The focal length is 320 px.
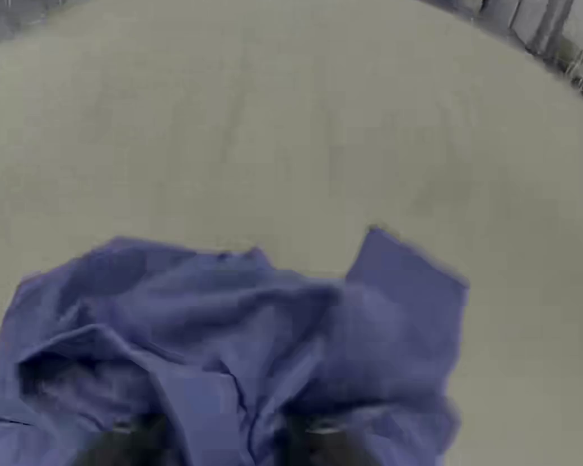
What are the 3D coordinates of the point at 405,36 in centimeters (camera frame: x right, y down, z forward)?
(20.1, -32.2, 45.1)

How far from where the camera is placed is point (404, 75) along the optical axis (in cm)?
37.4

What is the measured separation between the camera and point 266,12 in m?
0.422

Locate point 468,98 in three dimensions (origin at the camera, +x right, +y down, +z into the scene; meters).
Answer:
(0.248, -0.185, 0.379)

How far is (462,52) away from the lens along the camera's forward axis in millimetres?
470

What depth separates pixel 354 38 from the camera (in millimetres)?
406

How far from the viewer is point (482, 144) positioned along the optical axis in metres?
0.338

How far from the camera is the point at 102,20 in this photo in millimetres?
388

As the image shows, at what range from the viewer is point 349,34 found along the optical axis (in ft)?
1.354

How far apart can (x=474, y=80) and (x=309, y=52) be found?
0.259 m

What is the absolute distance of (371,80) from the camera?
0.354m

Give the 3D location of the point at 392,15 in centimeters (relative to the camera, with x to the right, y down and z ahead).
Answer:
(20.4, -39.7, 49.4)

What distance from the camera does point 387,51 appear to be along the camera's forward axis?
403 millimetres
